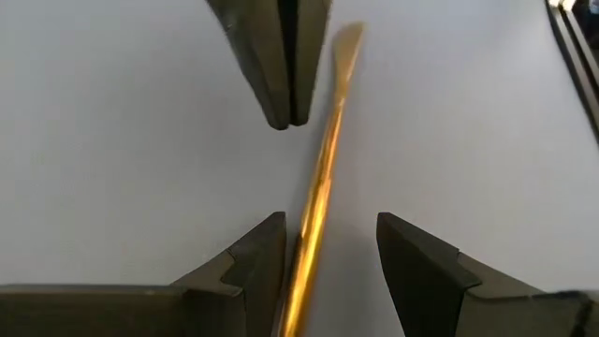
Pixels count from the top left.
1. tell me up or down in the wrist image to point at the gold utensil near (324,178)
Up
2. Range to the gold utensil near (324,178), in inches? No need to be exact. Say it as you would aloud.
Five inches
